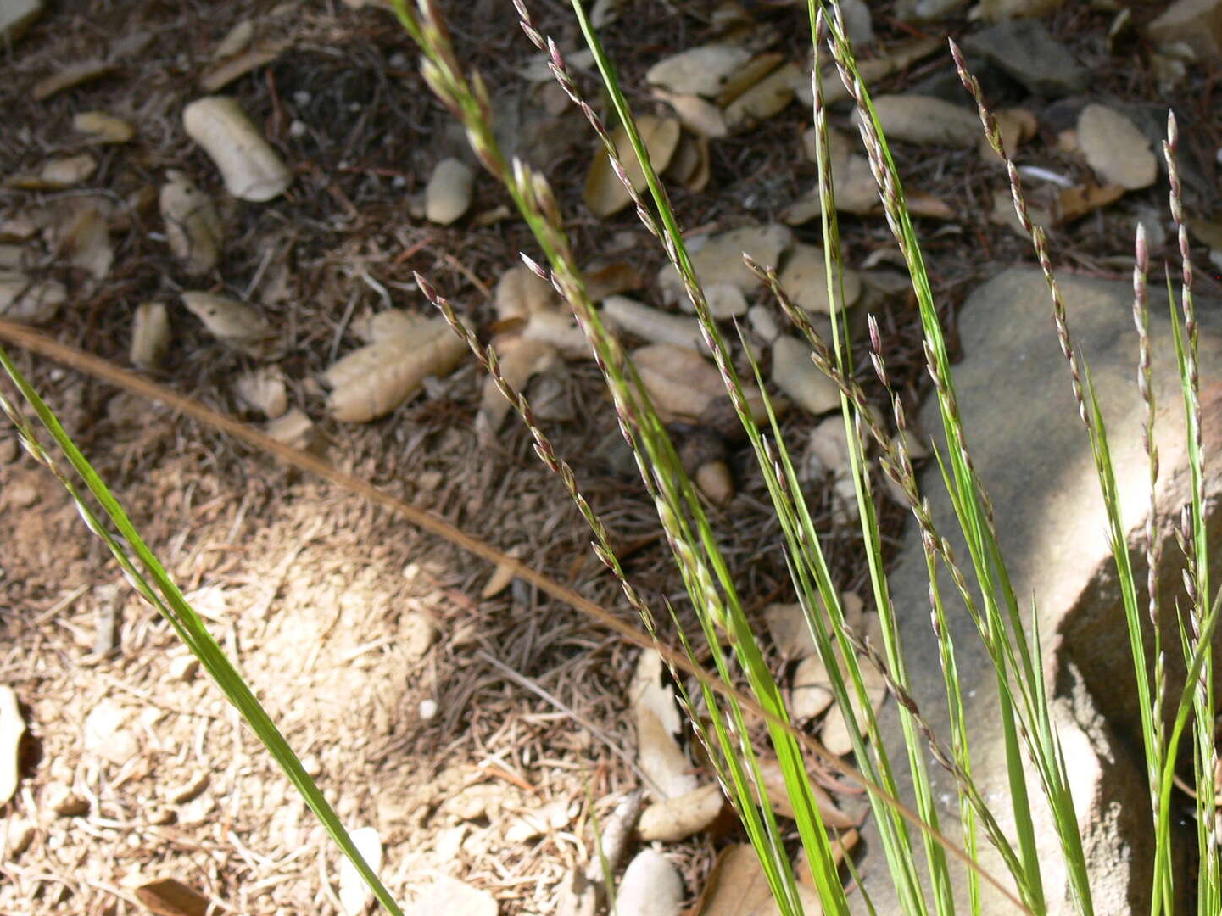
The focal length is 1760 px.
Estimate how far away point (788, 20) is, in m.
0.711
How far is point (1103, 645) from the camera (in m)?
0.521
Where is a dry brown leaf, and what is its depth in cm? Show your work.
Location: (392, 369)
Edge pixels: (328, 404), (456, 334)
Apparent span = √((456 - 328)² + (404 - 334)²) = 146 px
True span ≈ 5.2 cm
Distance from the camera = focal length · true span / apparent span = 1760 · 5.2 / 146 = 62.7 cm
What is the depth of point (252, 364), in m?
0.633
